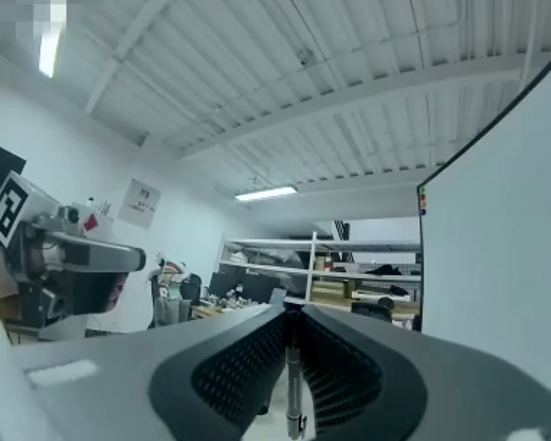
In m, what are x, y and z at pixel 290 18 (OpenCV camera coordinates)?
(0.079, -1.414, 1.158)

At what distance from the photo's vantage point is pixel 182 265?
7.640ft

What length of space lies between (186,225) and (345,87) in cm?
293.9

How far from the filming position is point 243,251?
4261 millimetres

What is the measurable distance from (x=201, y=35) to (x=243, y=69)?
18.32 inches

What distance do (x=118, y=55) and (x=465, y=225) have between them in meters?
2.61

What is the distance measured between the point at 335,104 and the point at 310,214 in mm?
2392

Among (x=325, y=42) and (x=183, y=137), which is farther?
(x=183, y=137)

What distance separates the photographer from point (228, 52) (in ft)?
4.95

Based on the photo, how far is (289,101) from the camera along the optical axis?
1964mm

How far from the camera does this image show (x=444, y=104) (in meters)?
1.48

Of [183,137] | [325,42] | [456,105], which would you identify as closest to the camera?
[325,42]

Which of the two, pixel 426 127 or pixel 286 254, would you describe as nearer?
pixel 426 127

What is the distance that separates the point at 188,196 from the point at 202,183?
381 mm

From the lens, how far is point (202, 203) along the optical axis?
3.64 metres

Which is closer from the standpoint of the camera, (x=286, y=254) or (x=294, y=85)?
(x=294, y=85)

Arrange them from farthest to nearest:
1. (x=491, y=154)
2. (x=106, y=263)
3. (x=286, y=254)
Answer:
1. (x=286, y=254)
2. (x=491, y=154)
3. (x=106, y=263)

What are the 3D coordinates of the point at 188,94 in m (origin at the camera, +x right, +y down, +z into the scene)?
(-0.969, -1.341, 2.067)

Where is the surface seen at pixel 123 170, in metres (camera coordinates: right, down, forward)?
(-2.097, -0.639, 2.648)

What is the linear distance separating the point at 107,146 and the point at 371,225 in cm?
537.9

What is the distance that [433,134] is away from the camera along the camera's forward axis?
1877 mm

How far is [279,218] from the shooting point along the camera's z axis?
4.28 metres

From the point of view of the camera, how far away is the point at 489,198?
1.517ft
